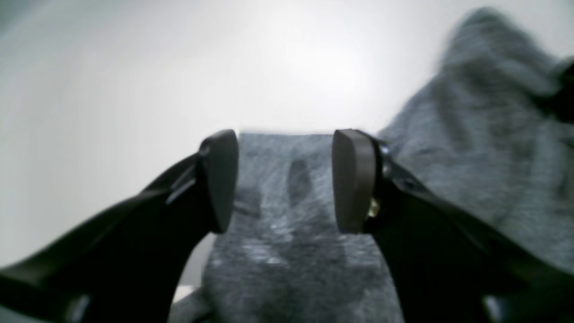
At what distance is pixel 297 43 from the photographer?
0.241 meters

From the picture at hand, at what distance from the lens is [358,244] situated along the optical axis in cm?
16.2

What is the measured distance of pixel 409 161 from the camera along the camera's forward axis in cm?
19.6

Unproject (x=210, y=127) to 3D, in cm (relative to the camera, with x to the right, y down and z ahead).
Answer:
(-6.8, -3.0, 20.3)

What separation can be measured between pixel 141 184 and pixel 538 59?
0.385 m

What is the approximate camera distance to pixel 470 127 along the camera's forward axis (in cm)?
21.1

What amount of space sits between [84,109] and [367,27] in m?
0.278

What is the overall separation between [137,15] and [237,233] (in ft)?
0.811

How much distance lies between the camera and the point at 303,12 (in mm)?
257

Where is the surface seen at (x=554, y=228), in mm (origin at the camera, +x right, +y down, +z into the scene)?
(201, 49, 182)

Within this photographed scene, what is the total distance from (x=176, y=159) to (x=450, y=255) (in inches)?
7.39

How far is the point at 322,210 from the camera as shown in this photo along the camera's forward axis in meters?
0.175

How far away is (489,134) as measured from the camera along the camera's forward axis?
0.688 feet

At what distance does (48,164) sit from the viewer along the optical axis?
18.6 centimetres

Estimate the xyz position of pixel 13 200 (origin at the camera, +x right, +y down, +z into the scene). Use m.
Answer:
(-0.205, 0.027, 0.175)

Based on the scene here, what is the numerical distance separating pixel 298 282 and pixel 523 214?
0.592 feet

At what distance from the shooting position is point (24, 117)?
0.202m

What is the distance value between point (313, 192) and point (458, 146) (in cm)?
13.1
